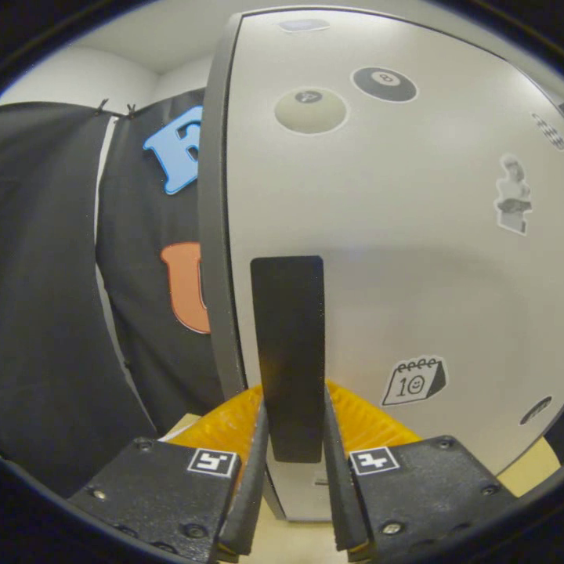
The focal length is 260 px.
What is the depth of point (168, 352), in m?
0.73
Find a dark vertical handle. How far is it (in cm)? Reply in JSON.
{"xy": [288, 276], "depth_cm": 10.7}
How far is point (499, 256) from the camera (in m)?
0.12
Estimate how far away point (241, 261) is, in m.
0.15
